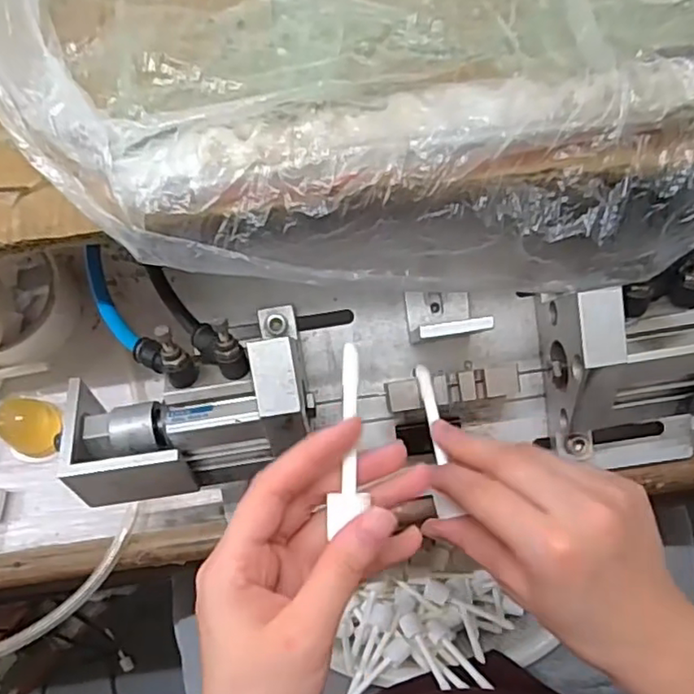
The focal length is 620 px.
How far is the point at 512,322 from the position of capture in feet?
1.19

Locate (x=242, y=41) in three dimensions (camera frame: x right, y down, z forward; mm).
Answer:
(-46, -131, 307)

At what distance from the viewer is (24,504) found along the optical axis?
0.39 meters

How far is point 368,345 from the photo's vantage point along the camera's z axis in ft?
1.19

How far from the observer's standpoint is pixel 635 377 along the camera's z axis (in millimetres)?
307

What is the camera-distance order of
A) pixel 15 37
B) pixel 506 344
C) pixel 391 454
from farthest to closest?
pixel 506 344
pixel 15 37
pixel 391 454

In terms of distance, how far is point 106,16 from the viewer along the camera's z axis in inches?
12.57

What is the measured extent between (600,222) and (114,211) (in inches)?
7.80

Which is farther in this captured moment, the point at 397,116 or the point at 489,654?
the point at 489,654

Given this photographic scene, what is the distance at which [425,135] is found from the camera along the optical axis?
10.24 inches

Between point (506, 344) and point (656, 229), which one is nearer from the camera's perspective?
point (656, 229)

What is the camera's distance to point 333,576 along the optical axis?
0.22m

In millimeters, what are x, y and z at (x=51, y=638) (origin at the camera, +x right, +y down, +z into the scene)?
(-495, 490, 962)

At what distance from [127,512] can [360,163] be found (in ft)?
0.81

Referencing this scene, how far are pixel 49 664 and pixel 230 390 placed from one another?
3.097ft

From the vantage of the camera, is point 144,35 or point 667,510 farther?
point 667,510

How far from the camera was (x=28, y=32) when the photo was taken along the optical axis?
0.29m

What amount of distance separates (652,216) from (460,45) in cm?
11.2

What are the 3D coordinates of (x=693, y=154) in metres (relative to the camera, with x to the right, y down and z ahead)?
(0.137, -0.072, 0.261)

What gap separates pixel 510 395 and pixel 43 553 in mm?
300

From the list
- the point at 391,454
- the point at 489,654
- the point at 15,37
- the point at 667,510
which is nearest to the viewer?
the point at 391,454

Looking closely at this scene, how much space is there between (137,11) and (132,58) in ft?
0.09

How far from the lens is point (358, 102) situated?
0.903ft
